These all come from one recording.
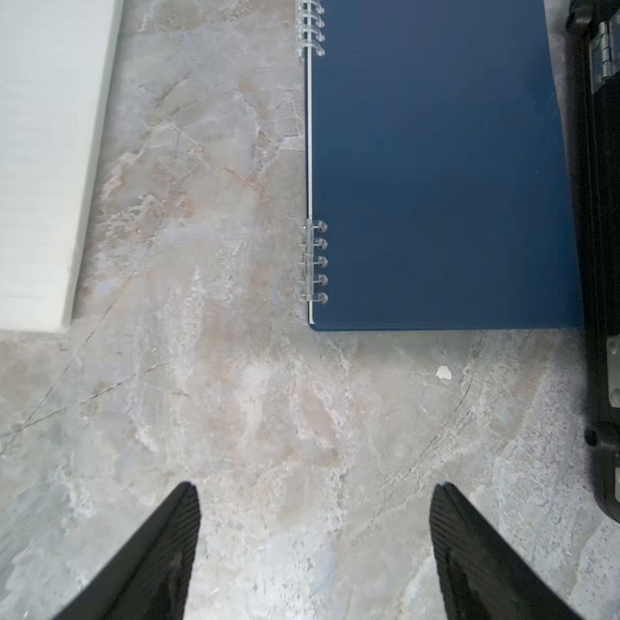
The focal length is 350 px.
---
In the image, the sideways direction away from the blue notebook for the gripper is left.
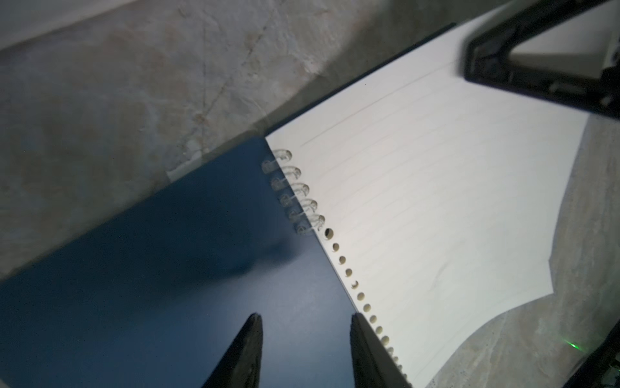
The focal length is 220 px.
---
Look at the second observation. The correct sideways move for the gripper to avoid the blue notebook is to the right.
